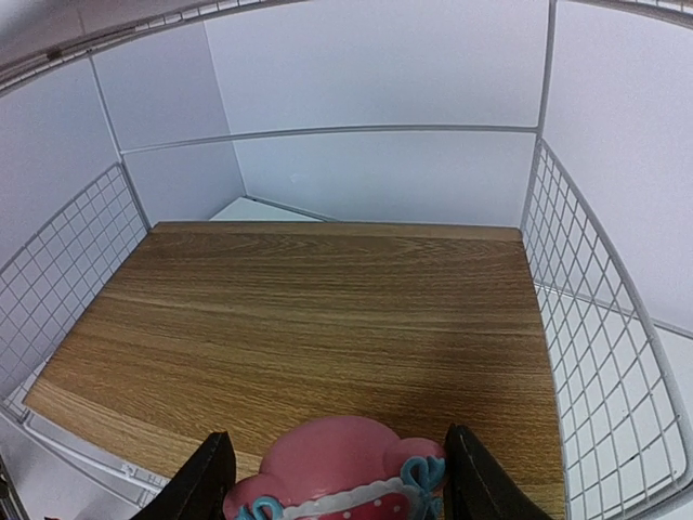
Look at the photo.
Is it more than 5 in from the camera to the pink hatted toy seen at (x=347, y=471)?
No

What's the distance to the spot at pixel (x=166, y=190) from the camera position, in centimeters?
The spot at pixel (x=166, y=190) sits about 67.0 cm away.

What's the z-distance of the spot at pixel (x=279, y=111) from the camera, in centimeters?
Somewhere near 64.5 cm.

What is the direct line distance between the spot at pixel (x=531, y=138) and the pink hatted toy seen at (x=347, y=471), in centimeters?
About 47.6 cm, straight-line.

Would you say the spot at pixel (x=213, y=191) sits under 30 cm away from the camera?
No

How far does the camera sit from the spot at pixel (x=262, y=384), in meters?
About 0.167 m.

